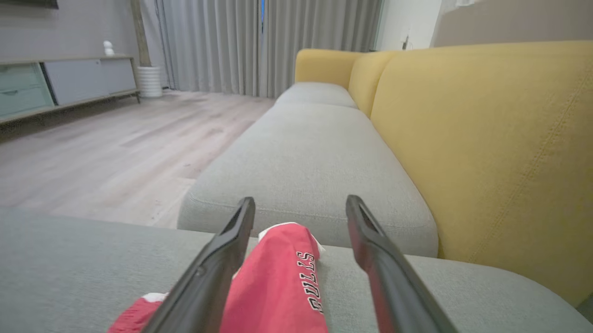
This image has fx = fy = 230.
[request] The yellow backrest at (486, 138) vs the spot at pixel (55, 23): is the first one farther from the camera? Answer in JSON.
[reply] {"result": false}
[request] Tell me the distance from the viewpoint to the spot at pixel (488, 312). I need it in mm. Answer in JSON.
[reply] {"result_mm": 254}
[request] How much further away from here is the spot at pixel (432, 247) than the spot at pixel (496, 189), in mm? Answer in JSON.
[reply] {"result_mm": 81}
[request] Now determine: the spot at pixel (482, 310) or the spot at pixel (44, 107), which is farther from the camera? Answer in JSON.
[reply] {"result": "spot at pixel (44, 107)"}
[request] quick q: the spot at pixel (494, 249) under 900 millimeters from the cam? Answer in JSON.
[reply] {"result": true}
[request] Determine the distance from the yellow backrest at (486, 138) to the spot at pixel (496, 189). I need it in mm. Answer in JSON.
[reply] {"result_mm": 96}
